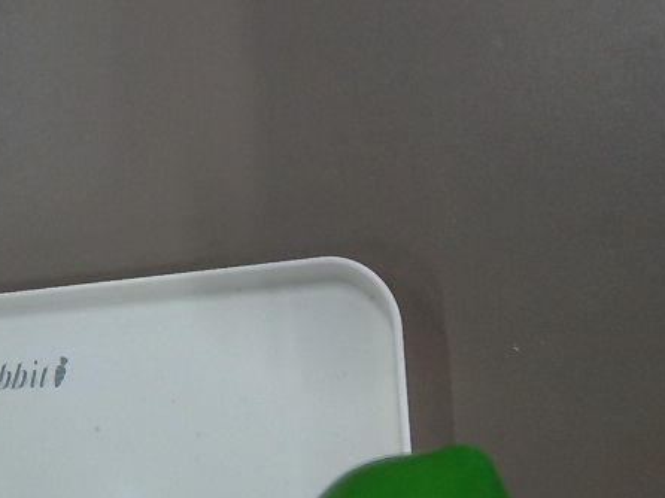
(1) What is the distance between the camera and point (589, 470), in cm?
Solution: I'd say 28.1 cm.
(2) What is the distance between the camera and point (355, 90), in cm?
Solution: I'd say 33.8 cm.
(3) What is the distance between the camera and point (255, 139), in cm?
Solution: I'd say 35.3 cm.
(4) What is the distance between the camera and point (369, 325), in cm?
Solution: I'd say 31.9 cm.
